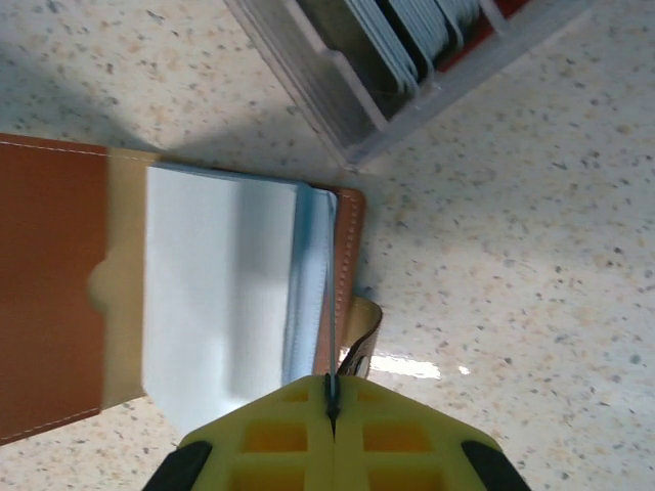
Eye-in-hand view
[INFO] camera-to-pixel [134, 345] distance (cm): 16.9
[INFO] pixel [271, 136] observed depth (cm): 14.9
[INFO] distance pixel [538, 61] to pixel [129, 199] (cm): 15.4
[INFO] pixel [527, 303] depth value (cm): 15.2
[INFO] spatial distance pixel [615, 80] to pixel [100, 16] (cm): 18.3
